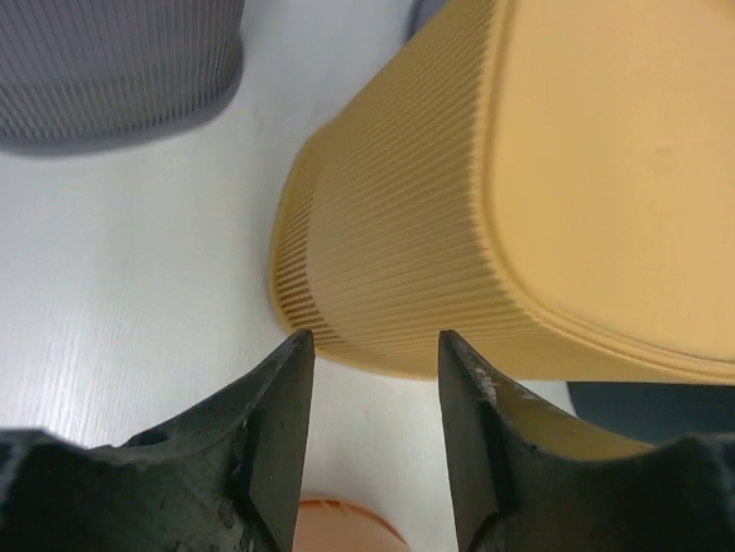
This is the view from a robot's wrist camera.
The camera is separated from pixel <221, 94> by 427 millimeters.
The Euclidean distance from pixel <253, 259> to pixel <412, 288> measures 241 millimeters.
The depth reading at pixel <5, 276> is 372 millimeters.
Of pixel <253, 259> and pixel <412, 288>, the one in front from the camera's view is pixel <412, 288>.
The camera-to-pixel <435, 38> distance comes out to 235 millimeters.
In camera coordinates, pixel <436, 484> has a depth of 479 millimeters.
